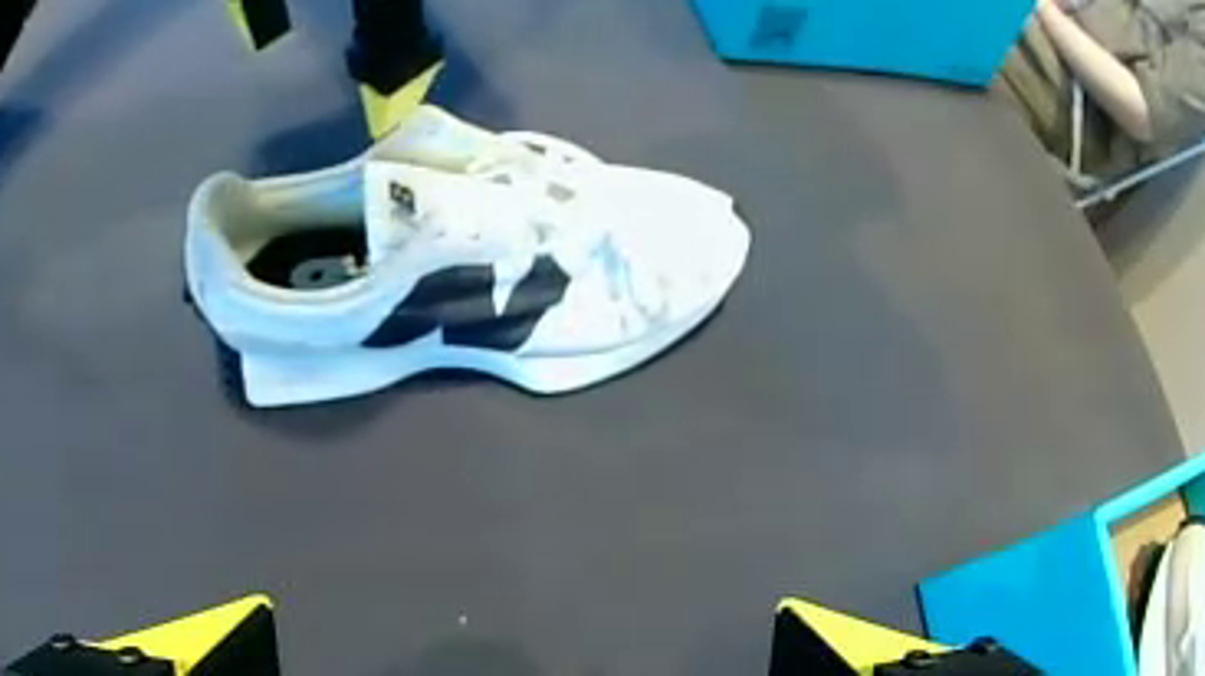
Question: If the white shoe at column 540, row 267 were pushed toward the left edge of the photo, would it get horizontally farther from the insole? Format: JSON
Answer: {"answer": "no"}

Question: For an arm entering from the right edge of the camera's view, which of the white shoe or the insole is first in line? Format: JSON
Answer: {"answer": "the white shoe"}

